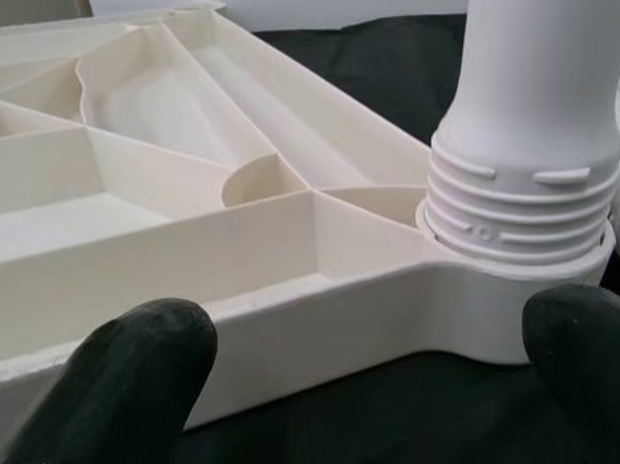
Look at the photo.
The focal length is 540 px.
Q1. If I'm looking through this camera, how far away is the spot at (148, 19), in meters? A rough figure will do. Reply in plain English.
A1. The distance from the camera to the spot at (148, 19) is 0.48 m.

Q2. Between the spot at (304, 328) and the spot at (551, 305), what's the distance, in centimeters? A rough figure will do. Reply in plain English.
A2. The distance separating the spot at (304, 328) and the spot at (551, 305) is roughly 7 cm.

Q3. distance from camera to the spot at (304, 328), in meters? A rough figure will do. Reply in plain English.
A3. The spot at (304, 328) sits 0.15 m from the camera.

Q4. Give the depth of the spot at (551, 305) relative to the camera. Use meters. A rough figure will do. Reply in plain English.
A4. Relative to the camera, the spot at (551, 305) sits at a depth of 0.09 m.

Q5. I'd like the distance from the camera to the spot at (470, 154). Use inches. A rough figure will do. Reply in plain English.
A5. Looking through the camera, the spot at (470, 154) is about 6 in away.

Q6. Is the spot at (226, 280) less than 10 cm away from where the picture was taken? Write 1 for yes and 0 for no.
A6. 0

